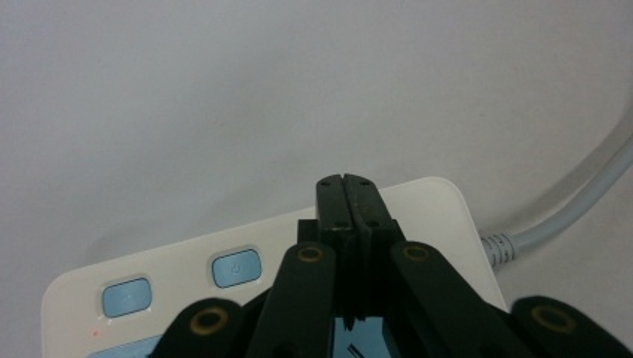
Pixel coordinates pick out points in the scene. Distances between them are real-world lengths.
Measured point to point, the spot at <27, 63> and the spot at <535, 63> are 28.7 cm apart.
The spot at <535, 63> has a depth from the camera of 18.0 cm.
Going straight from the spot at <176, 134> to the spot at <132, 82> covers 4.3 cm.
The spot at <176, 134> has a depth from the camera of 17.1 cm.
